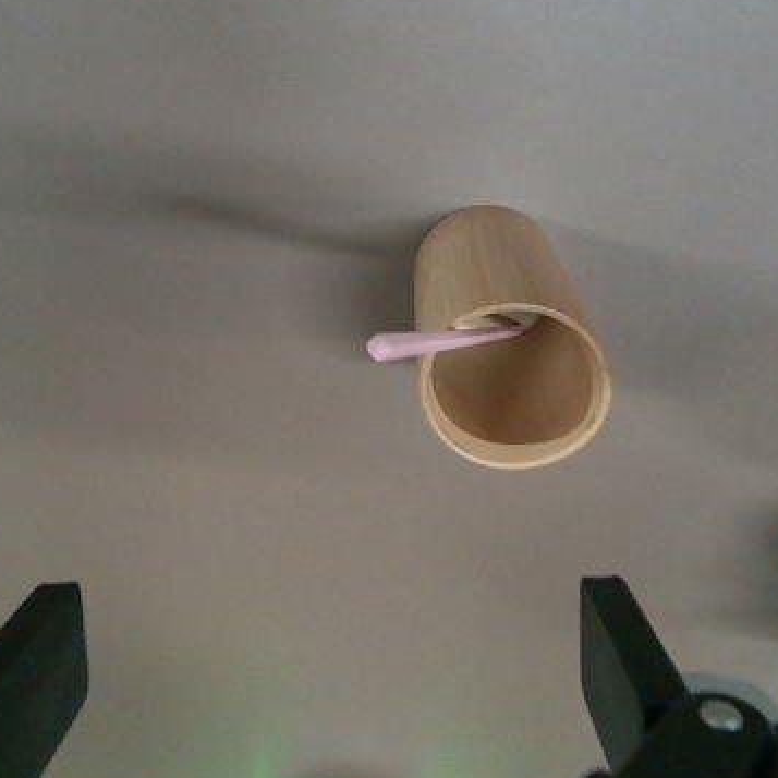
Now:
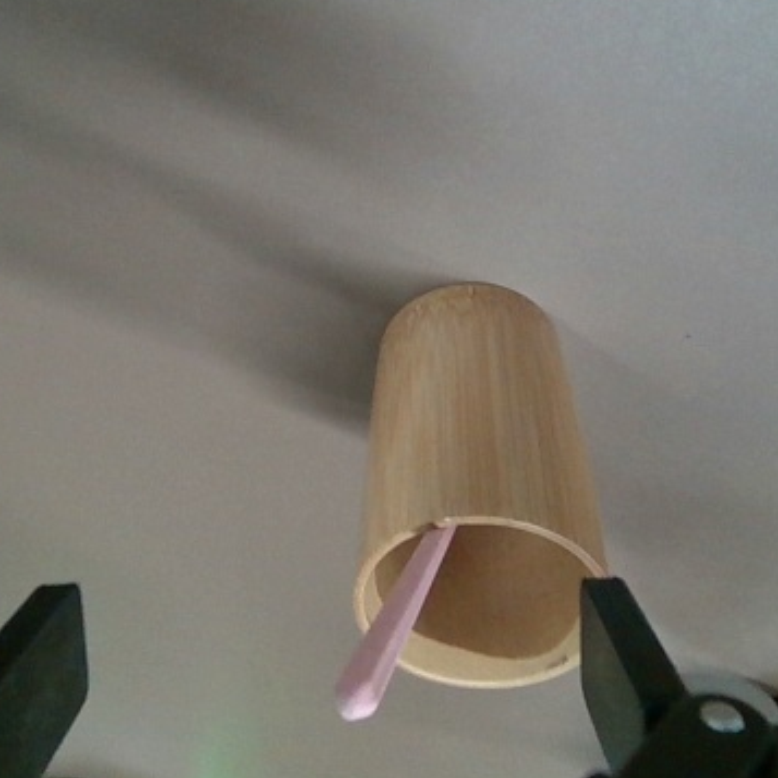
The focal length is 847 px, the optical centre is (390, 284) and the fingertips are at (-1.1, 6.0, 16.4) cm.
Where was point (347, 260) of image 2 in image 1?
[365, 226]
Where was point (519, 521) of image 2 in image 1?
[504, 306]
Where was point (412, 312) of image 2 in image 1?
[424, 244]
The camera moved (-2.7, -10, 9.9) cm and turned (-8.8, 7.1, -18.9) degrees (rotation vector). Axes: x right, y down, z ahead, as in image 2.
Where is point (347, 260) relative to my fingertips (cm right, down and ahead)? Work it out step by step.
In image 1: (365, 226)
Lens distortion: small
Without the rotation = (365, 226) rotated by (8.8, -7.1, 18.9) degrees = (302, 71)
Shift in y = 71 − 260 = -189 px
Pixels from centre = 71 − 284 = -213 px
Depth = (focal length × move down − pixels from centre × move ahead) ÷ shift = (847 × (-10) − (-213) × 9.9) ÷ (-189) = (-8470 − (-2108.7)) ÷ (-189) = -6361.3 ÷ (-189) = 33.7 cm
Right of the camera = (x − centre x) × depth ÷ focal length = (347 − 390) × 33.7 ÷ 847 = -1.7 cm
Down from the camera = (y − centre y) × depth ÷ focal length = (260 − 284) × 33.7 ÷ 847 = -1.0 cm
From the fingertips = (right, down, depth) − fingertips = (-1.7, -1.0, 33.7) − (-1.1, 6.0, 16.4) = (-0.6, -7.0, 17.3) cm
Between the fingers? no
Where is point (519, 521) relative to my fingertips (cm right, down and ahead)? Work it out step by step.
In image 1: (504, 306)
Lens distortion: small
Without the rotation = (504, 306) rotated by (8.8, -7.1, 18.9) degrees = (408, 196)
Shift in y = 196 − 521 = -325 px
Pixels from centre = 196 − 284 = -88 px
Depth = (focal length × move down − pixels from centre × move ahead) ÷ shift = (847 × (-10) − (-88) × 9.9) ÷ (-325) = (-8470 − (-871.2)) ÷ (-325) = -7598.8 ÷ (-325) = 23.4 cm
Right of the camera = (x − centre x) × depth ÷ focal length = (519 − 390) × 23.4 ÷ 847 = 3.6 cm
Down from the camera = (y − centre y) × depth ÷ focal length = (521 − 284) × 23.4 ÷ 847 = 6.5 cm
From the fingertips = (right, down, depth) − fingertips = (3.6, 6.5, 23.4) − (-1.1, 6.0, 16.4) = (4.7, 0.5, 7.0) cm
Between the fingers? no
